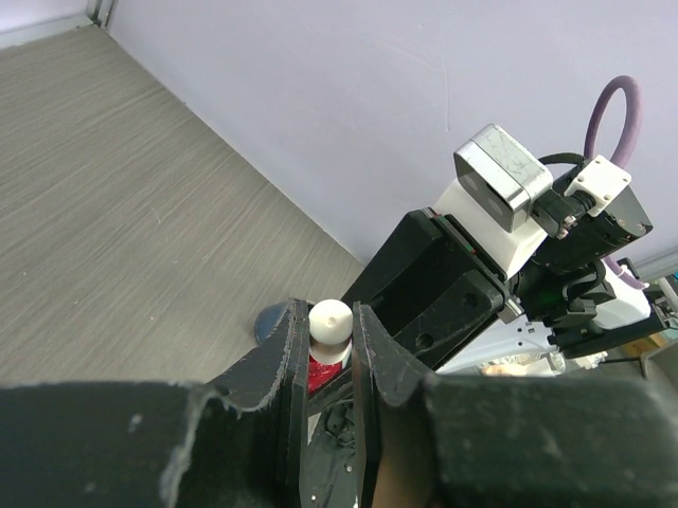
camera depth of the white brush cap (m) = 0.130
the spot at x=70, y=230 range from camera (m) = 0.543
